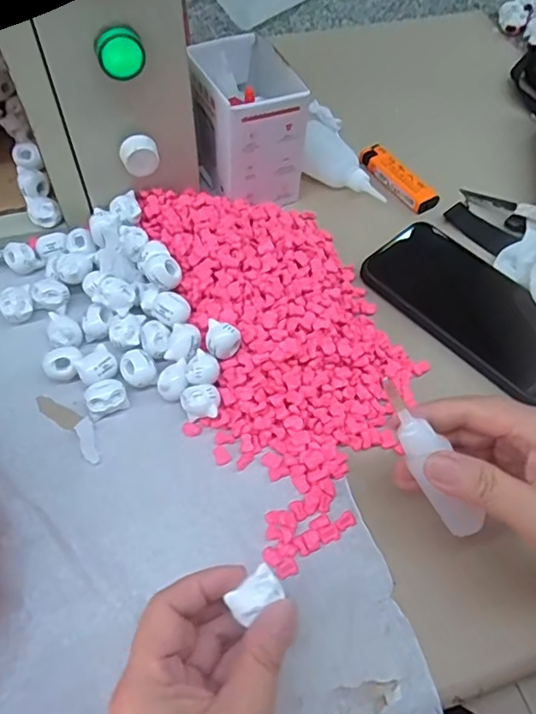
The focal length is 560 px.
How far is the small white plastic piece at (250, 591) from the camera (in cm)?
25.9
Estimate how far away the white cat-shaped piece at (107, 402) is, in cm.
35.6
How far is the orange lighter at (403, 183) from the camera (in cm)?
48.5
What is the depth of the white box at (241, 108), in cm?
44.7
